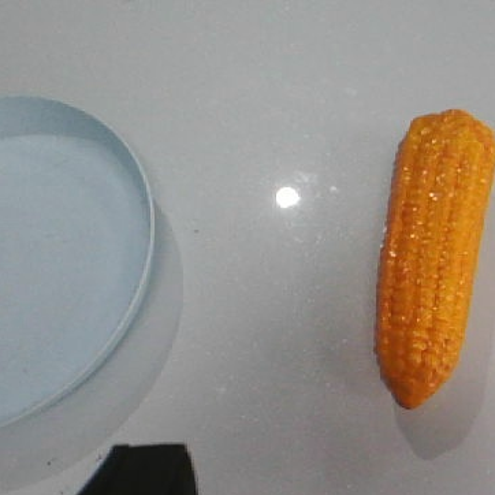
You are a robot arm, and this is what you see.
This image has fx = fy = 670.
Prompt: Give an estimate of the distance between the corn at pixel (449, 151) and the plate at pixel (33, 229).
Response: 0.217 meters

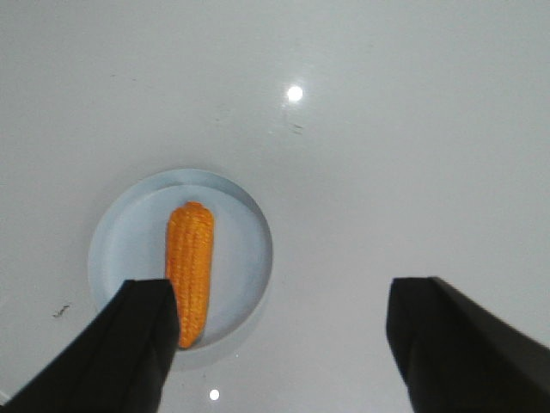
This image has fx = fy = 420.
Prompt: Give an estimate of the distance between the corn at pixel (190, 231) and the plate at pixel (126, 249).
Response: 0.084 meters

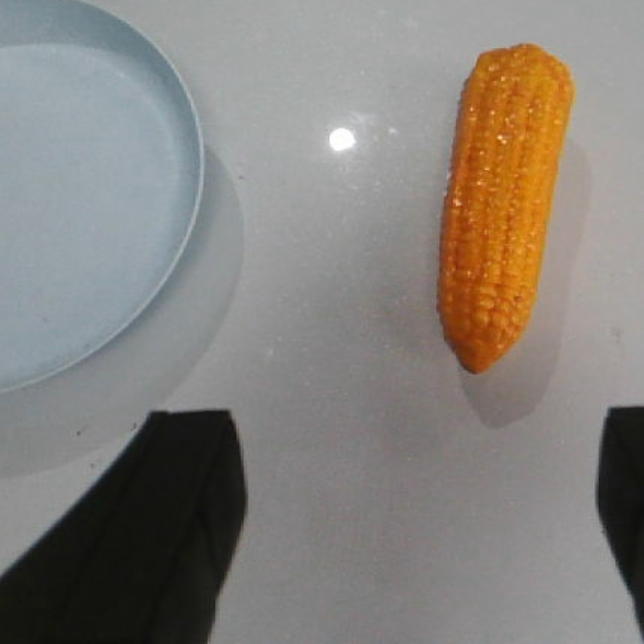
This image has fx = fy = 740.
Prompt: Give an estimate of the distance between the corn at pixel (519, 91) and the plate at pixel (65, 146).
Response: 0.218 meters

